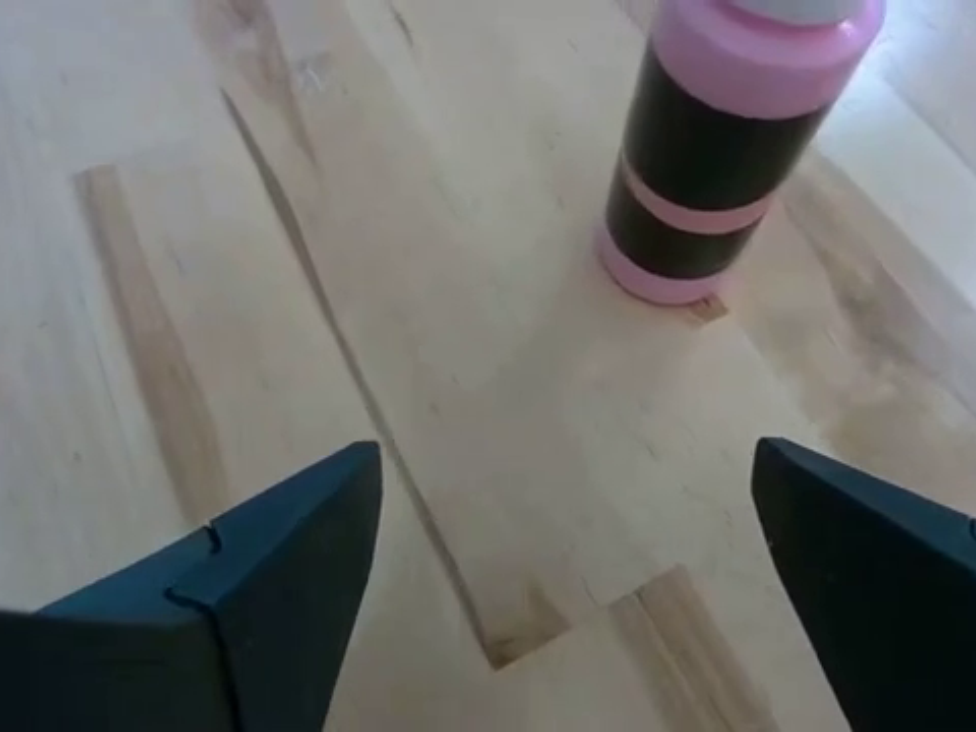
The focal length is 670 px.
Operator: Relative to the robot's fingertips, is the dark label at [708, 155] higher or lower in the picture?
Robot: Higher.
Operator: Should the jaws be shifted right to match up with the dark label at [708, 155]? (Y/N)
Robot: Y.
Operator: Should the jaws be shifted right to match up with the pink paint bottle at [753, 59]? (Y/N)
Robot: Y.
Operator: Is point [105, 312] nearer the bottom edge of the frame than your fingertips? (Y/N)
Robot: N.
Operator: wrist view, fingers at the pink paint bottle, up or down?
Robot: up
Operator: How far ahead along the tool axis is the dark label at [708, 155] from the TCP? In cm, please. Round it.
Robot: 2
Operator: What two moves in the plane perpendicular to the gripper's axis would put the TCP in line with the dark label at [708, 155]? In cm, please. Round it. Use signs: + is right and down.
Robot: [2, -5]
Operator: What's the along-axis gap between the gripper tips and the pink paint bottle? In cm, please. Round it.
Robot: 1
